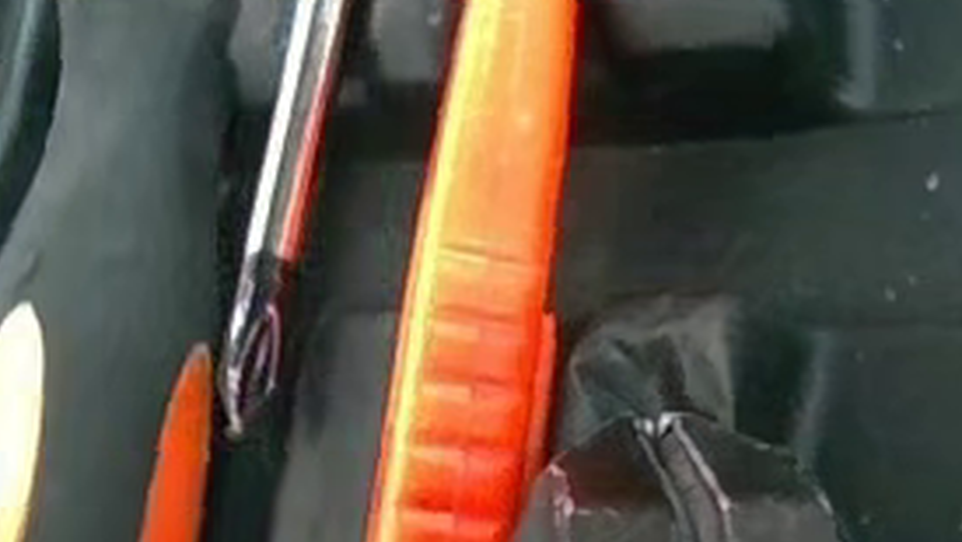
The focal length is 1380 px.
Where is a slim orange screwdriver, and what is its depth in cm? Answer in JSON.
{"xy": [463, 291], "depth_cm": 10.4}
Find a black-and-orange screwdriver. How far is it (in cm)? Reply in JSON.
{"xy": [61, 484], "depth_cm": 11.9}
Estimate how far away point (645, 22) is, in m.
0.113
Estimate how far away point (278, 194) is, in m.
0.129
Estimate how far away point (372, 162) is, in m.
0.132
